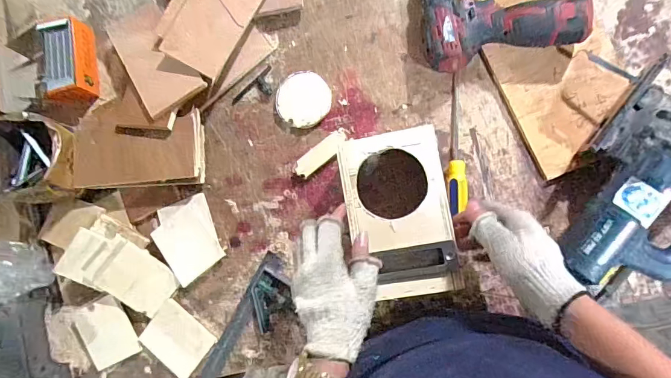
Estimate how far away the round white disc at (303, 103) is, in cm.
61.7
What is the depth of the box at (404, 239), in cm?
54.0
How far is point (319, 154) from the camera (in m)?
0.595
